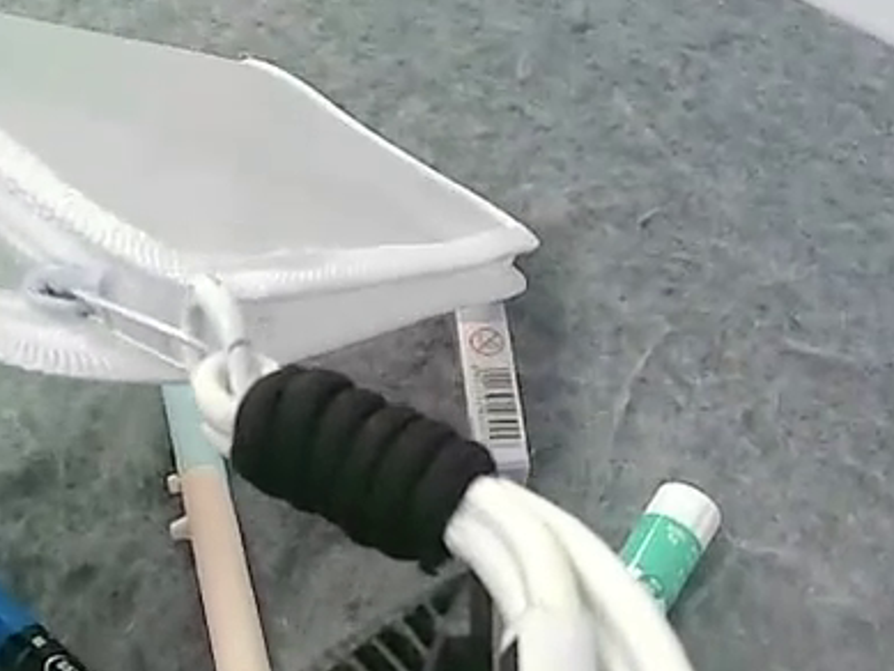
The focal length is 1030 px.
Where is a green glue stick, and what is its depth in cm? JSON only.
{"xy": [679, 525], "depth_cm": 28.5}
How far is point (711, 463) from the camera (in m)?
0.31
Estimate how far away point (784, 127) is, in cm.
40.6
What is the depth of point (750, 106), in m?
0.41
